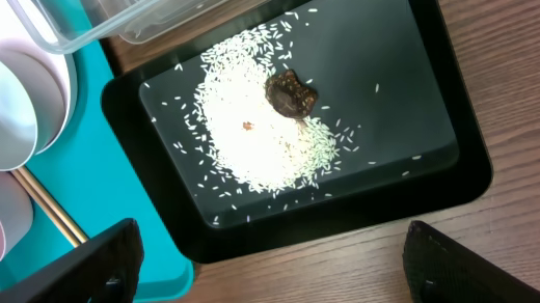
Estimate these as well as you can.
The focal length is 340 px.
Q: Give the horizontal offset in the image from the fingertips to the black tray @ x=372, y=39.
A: Right by 3.0 inches.
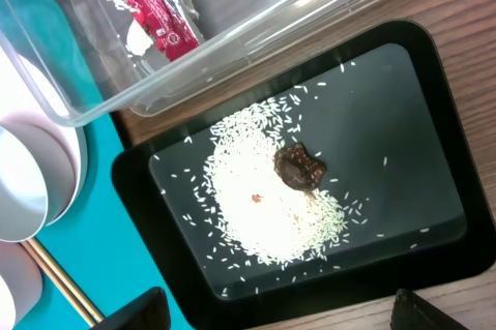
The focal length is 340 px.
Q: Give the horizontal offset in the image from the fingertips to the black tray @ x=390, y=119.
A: Right by 3.4 inches.
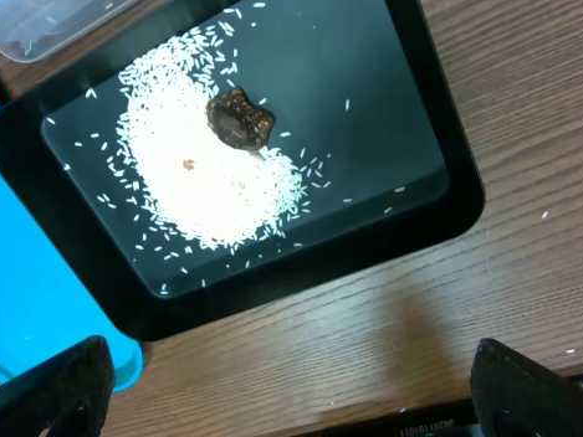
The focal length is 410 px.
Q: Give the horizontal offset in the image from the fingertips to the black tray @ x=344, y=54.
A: Right by 1.3 inches.
